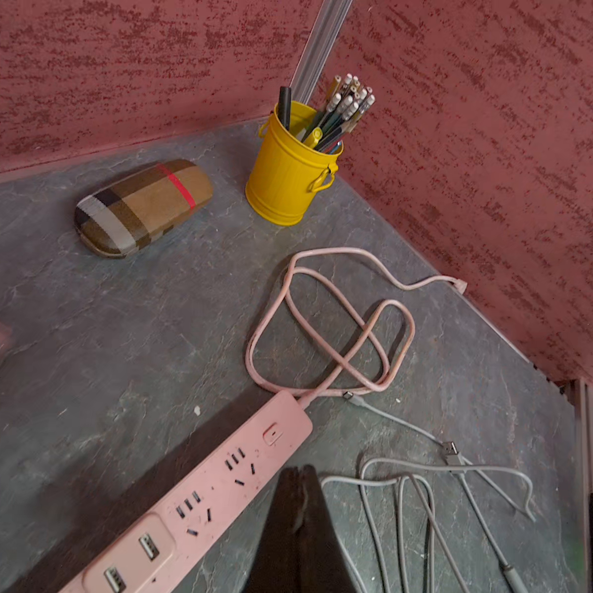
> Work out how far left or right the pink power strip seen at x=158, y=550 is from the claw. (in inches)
2.9 inches left
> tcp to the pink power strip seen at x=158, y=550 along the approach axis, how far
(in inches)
1.4 inches
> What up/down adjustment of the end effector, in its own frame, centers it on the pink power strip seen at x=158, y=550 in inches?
4.1 inches down
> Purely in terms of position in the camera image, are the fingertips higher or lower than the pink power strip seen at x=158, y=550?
higher
